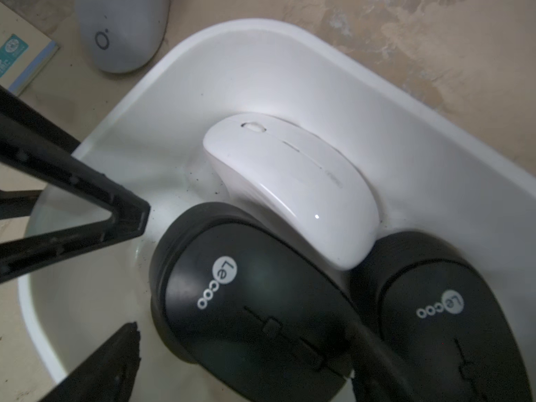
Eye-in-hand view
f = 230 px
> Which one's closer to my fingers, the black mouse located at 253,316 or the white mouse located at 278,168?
Closer one's the black mouse.
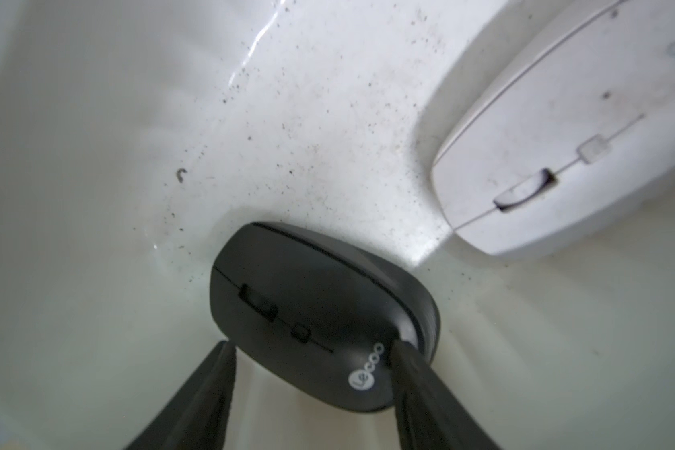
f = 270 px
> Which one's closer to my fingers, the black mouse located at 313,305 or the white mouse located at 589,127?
Closer one's the black mouse.
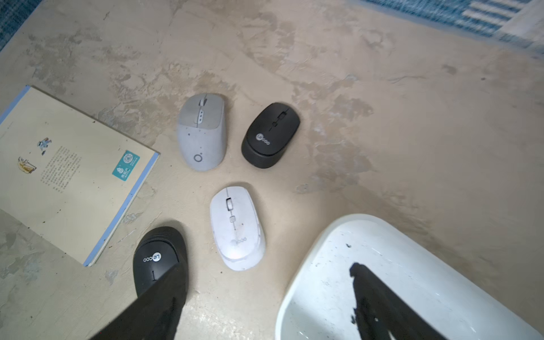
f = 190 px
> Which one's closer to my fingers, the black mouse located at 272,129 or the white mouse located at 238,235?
Closer one's the white mouse.
